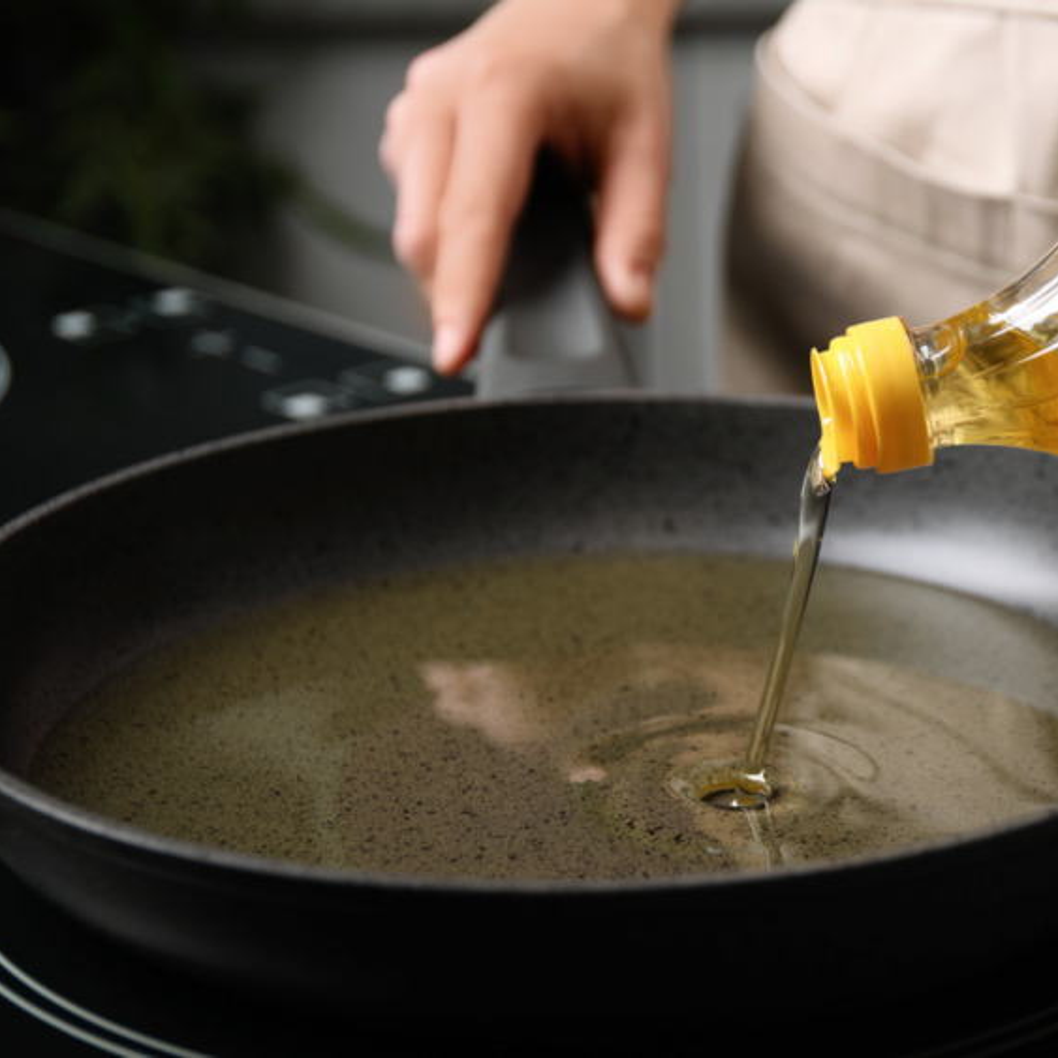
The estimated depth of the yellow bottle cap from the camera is 19.5 in.
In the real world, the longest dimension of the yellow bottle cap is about 1.1 in.
